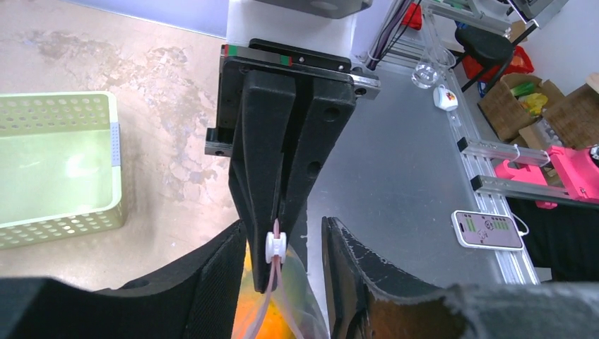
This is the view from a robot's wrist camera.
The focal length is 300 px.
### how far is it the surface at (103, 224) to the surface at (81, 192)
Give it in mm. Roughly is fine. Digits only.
83

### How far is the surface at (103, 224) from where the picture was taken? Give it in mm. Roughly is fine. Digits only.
423

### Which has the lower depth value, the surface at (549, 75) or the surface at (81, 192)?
surface at (81, 192)

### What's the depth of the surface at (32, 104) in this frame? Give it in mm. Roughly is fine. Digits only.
447

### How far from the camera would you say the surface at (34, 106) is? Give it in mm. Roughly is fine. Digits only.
451

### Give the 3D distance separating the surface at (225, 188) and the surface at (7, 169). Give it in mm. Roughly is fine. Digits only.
319

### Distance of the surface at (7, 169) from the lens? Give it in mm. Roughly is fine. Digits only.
450

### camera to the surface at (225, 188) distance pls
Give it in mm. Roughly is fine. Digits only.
532

